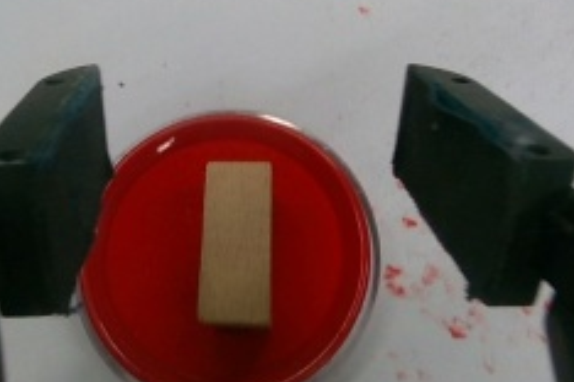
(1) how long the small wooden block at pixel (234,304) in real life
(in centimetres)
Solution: 3.5 centimetres
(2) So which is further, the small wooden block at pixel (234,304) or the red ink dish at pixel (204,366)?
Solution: the red ink dish
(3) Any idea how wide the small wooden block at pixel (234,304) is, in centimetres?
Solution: 1.5 centimetres
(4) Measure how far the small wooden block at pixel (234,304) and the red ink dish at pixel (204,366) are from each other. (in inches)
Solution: 1.2 inches
